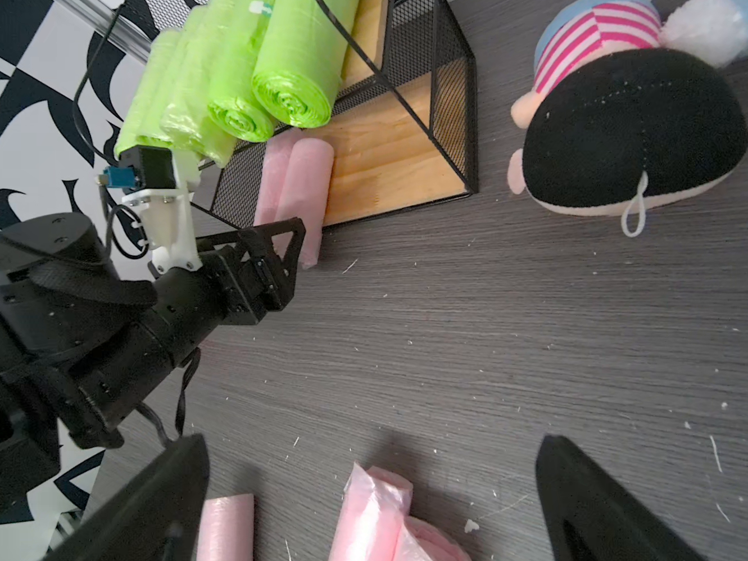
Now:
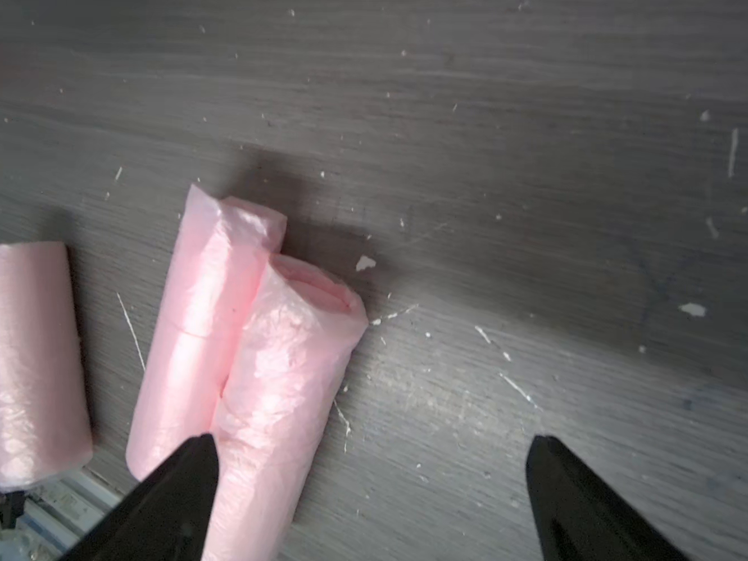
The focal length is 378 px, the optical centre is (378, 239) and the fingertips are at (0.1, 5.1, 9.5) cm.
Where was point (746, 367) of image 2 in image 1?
out of view
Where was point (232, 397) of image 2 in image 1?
out of view
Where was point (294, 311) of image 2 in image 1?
out of view
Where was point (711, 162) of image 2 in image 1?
[703, 459]
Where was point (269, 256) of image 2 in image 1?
[403, 519]
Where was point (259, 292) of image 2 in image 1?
[398, 549]
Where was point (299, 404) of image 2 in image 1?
out of view
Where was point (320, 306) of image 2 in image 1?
out of view
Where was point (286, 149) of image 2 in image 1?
[410, 431]
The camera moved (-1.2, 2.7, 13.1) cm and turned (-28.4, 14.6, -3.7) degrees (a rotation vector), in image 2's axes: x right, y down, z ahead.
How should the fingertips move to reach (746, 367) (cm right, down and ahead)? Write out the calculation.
Match in image 1: out of view, so can't triangulate
Depth ≈ 13.7 cm
Right of the camera ≈ 13.4 cm
Down from the camera ≈ 4.4 cm
From the fingertips = (right, down, depth) − fingertips = (13.4, 4.4, 13.7) − (0.1, 5.1, 9.5) = (13.3, -0.7, 4.2) cm
Between the fingers? no
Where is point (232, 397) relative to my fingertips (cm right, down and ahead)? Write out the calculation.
Match in image 1: out of view, so can't triangulate
Depth ≈ 17.2 cm
Right of the camera ≈ -6.6 cm
Down from the camera ≈ 6.7 cm
From the fingertips = (right, down, depth) − fingertips = (-6.6, 6.7, 17.2) − (0.1, 5.1, 9.5) = (-6.7, 1.6, 7.7) cm
Between the fingers? no
